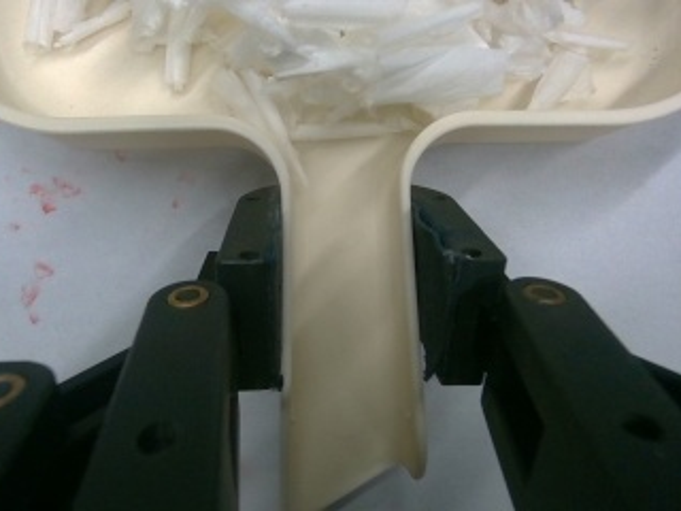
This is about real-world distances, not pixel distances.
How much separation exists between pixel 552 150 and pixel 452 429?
71 mm

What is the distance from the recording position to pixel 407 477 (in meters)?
0.099

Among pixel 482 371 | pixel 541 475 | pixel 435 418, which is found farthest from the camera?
pixel 435 418

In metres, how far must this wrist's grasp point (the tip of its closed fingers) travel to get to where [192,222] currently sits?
0.036

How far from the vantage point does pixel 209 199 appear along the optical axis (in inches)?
4.44

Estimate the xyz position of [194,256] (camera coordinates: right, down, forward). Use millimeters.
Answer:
(-36, 0, 112)

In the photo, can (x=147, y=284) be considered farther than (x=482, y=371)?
Yes

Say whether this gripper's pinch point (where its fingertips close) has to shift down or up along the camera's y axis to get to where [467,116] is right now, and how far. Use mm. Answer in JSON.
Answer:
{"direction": "up", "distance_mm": 23}

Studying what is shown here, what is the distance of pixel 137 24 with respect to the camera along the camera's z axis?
0.101 meters

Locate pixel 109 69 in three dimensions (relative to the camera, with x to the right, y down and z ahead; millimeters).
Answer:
(-53, -43, 104)

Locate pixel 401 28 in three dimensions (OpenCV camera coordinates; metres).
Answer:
(0.012, -0.044, 0.090)

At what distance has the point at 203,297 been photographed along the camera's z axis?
72mm

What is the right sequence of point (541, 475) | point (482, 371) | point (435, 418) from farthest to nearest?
point (435, 418)
point (482, 371)
point (541, 475)

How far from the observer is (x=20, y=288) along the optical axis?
0.357 feet

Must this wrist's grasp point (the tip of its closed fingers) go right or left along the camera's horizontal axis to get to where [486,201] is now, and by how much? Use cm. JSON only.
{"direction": "right", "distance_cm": 3.6}

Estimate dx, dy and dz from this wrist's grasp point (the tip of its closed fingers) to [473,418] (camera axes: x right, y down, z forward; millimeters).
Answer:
(32, 43, 3)

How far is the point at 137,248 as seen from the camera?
0.111m

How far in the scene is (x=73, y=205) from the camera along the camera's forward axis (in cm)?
11.1

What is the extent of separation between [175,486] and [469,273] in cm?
5.3

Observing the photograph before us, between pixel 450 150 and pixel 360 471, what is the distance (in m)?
0.074

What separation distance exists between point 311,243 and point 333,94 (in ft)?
0.105

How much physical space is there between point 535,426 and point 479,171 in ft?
0.217

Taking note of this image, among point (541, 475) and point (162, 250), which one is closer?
point (541, 475)

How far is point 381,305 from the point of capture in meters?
0.101

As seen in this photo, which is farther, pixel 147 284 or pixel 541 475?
pixel 147 284

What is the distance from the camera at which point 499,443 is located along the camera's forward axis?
7.7 cm

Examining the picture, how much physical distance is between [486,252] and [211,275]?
50 mm
